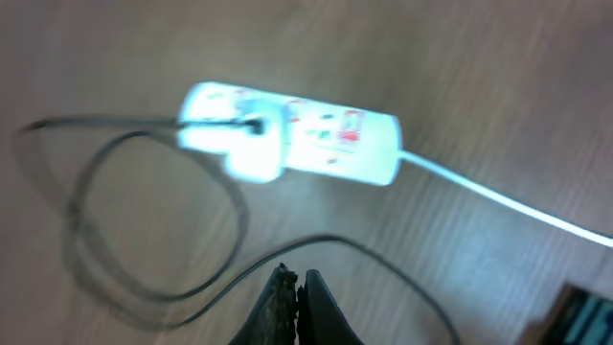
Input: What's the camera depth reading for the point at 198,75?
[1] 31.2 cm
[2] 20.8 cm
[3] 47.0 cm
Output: [1] 31.2 cm
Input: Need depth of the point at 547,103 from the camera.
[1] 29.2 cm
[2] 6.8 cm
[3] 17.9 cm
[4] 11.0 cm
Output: [1] 29.2 cm
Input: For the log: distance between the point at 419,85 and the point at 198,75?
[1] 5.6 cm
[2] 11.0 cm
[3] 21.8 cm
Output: [3] 21.8 cm
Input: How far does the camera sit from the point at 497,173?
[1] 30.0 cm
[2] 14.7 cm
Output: [1] 30.0 cm
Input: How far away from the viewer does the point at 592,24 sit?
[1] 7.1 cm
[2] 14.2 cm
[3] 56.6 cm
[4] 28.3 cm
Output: [4] 28.3 cm
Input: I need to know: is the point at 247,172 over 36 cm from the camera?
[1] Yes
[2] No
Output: [2] No
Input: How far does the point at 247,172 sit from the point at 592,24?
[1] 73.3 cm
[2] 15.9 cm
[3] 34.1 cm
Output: [3] 34.1 cm
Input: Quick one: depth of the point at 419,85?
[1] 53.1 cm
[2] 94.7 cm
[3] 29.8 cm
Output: [3] 29.8 cm
